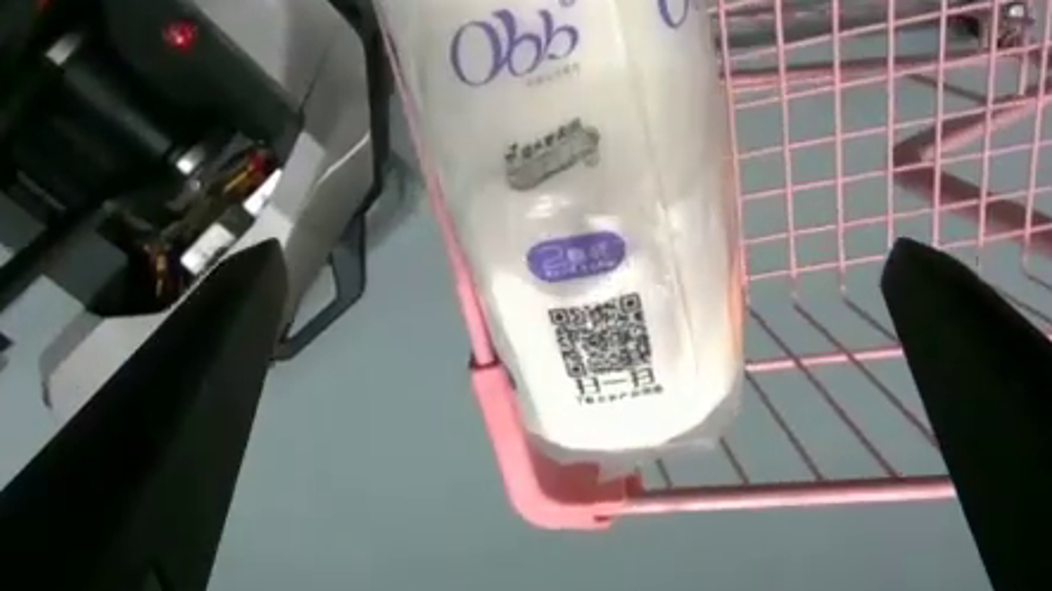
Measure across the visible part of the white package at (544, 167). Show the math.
True size ~ 7.8 cm
Edges: (442, 189), (728, 130)
Size in the image = sqrt((728 - 442)**2 + (189 - 130)**2) = 292 px
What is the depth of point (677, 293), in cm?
21.9
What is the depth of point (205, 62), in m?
0.712
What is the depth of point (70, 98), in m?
0.739
